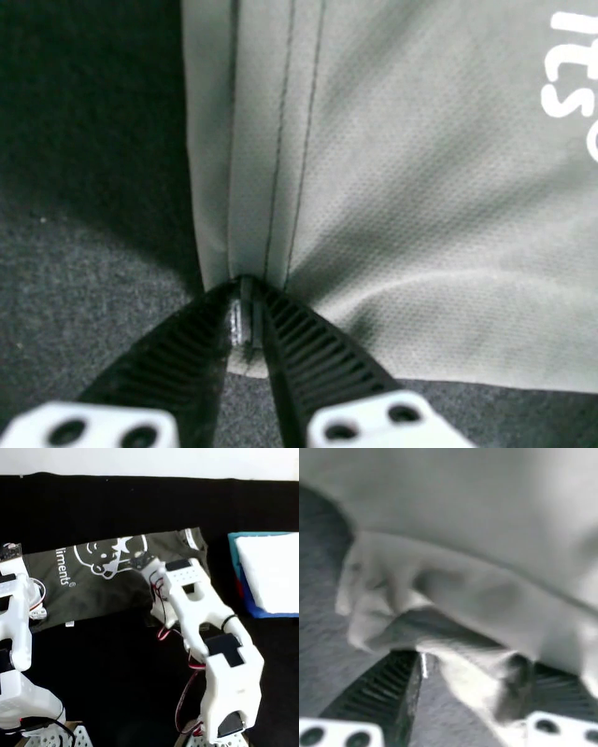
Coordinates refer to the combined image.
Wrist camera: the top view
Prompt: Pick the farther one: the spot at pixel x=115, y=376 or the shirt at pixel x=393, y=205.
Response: shirt at pixel x=393, y=205

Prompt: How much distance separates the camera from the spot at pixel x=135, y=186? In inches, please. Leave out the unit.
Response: 5.2

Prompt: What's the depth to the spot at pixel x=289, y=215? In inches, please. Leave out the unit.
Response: 4.7

